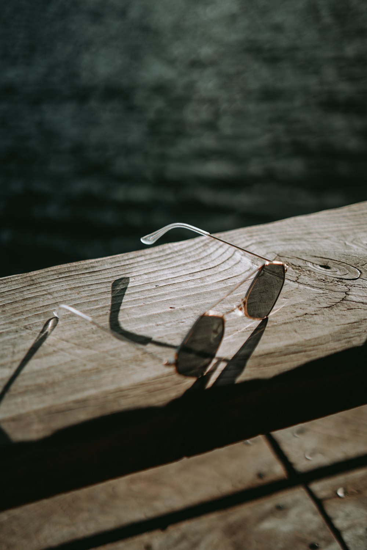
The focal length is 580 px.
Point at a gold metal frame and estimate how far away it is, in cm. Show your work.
Pixel: (225, 313)
Endpoints: (166, 365), (285, 263)
Size in the image = sqrt((285 - 166)^2 + (365 - 263)^2) = 157 px
Physical size: about 11.2 cm
Depth = focal length * physical size / size in the image = 580 * 11.2 / 157 = 41.4 cm
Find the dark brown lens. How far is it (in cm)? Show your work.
Pixel: (199, 346)
Endpoints: (184, 375), (217, 315)
Size in the image = sqrt((217 - 184)^2 + (375 - 315)^2) = 68 px
Physical size: about 4.4 cm
Depth = focal length * physical size / size in the image = 580 * 4.4 / 68 = 37.5 cm
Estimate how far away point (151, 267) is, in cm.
47.1
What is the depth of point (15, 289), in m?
0.448
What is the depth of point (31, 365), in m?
0.362
